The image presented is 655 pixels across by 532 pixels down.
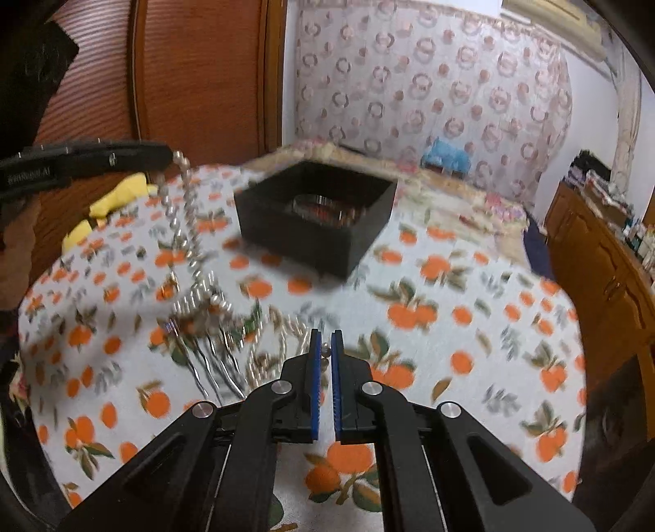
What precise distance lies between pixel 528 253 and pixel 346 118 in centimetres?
175.2

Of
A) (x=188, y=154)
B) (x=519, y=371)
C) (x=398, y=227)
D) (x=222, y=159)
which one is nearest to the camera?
(x=519, y=371)

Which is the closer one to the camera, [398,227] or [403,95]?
[398,227]

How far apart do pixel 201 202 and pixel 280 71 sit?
6.943ft

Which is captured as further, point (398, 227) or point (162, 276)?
point (398, 227)

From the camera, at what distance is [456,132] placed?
153.3cm

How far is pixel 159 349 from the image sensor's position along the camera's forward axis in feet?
0.541

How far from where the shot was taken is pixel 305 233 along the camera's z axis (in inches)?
8.32

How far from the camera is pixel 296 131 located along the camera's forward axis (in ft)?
6.893

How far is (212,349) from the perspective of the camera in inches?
6.74

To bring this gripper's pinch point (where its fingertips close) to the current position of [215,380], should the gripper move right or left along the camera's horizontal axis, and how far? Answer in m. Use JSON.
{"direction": "left", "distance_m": 0.079}

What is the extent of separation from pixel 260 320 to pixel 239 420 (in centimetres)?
13.6

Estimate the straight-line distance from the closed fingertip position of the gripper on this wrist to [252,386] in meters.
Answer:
0.068

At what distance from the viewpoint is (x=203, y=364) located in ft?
0.530

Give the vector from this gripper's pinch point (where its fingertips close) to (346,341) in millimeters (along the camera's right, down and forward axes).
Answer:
(14, 12, 55)

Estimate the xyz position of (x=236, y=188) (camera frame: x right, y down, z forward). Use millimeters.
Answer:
(-139, -135, 357)

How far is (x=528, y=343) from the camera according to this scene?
0.178m

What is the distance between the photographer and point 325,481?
0.366 feet

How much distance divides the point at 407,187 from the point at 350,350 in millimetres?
1091

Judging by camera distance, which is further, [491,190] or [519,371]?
[491,190]

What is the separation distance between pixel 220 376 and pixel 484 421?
0.194m

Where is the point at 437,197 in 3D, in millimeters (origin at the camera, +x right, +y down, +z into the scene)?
(517, -368, 1055)

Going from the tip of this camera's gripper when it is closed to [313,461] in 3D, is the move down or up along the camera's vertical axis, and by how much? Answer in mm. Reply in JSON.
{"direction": "down", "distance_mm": 74}

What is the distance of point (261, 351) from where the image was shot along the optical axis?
17.4 centimetres

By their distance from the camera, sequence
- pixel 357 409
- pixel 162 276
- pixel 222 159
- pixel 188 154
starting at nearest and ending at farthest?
1. pixel 357 409
2. pixel 162 276
3. pixel 188 154
4. pixel 222 159

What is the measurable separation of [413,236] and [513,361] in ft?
0.583

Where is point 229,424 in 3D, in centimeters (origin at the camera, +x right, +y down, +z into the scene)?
(-3.0, 4.7, 6.5)
